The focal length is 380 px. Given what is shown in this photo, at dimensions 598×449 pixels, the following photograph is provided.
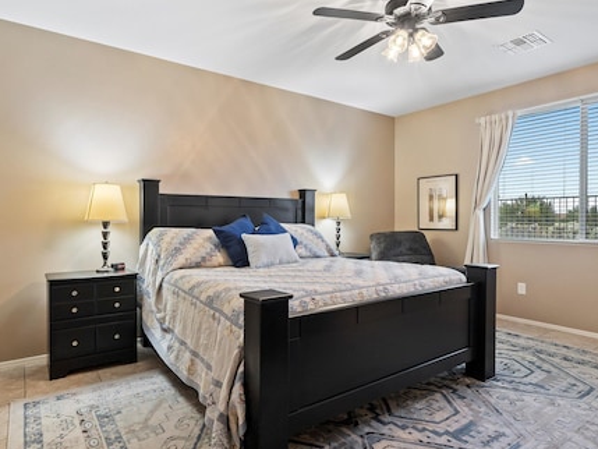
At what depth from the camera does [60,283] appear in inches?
107

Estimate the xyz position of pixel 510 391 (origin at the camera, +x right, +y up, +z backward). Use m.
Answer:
(1.44, -1.13, -2.62)

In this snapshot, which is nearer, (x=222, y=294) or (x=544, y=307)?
(x=222, y=294)

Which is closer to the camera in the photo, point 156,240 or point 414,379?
point 414,379

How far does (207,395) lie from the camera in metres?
1.89

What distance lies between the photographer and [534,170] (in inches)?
170

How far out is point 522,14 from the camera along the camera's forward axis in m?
2.84

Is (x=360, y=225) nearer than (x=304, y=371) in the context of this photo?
No

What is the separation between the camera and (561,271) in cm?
405

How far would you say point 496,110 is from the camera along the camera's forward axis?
4.53 meters

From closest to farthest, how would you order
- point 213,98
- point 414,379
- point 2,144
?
1. point 414,379
2. point 2,144
3. point 213,98

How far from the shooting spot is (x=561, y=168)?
13.5 feet

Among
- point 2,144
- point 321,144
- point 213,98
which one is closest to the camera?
point 2,144

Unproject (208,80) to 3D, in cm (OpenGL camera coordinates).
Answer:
(-96, 152, -391)

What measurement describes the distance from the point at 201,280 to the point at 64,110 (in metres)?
2.06

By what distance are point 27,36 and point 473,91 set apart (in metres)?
4.59

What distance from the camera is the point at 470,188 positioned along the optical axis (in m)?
4.78

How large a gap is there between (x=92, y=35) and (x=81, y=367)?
2718 mm

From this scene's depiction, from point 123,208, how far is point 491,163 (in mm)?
4039

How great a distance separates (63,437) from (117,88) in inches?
110

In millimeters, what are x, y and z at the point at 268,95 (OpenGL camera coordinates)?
(-365, 1508, -4370)

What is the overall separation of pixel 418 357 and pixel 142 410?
1737 mm

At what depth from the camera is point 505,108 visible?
4459 mm
